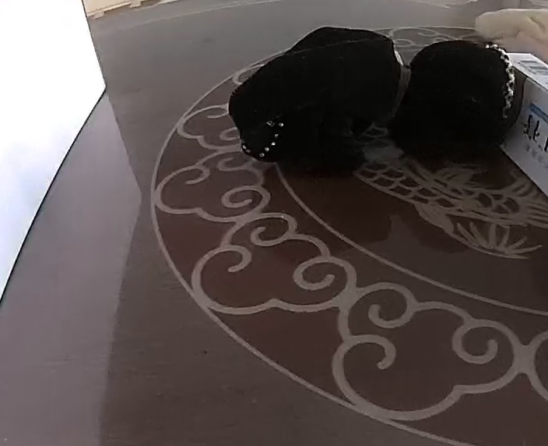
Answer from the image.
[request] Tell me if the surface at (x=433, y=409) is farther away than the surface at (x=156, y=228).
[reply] No.
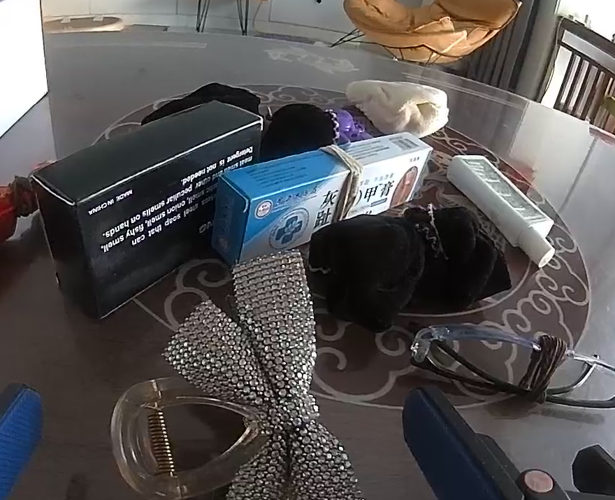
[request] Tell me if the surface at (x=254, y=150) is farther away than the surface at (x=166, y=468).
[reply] Yes.
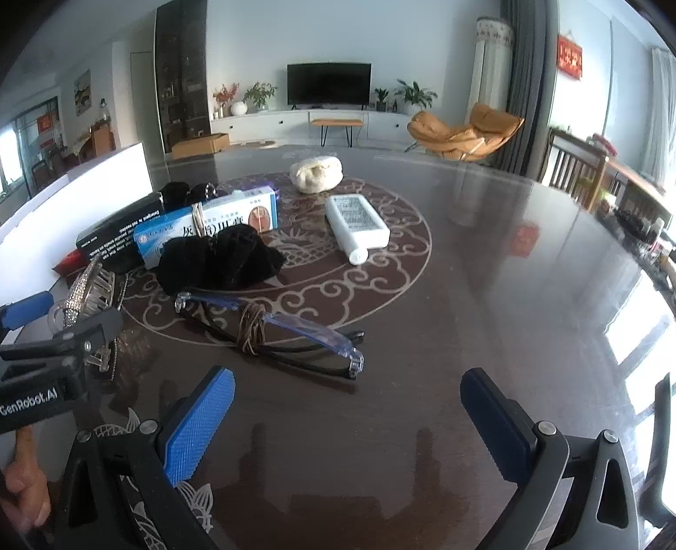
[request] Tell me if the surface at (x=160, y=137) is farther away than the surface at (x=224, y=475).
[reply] Yes.
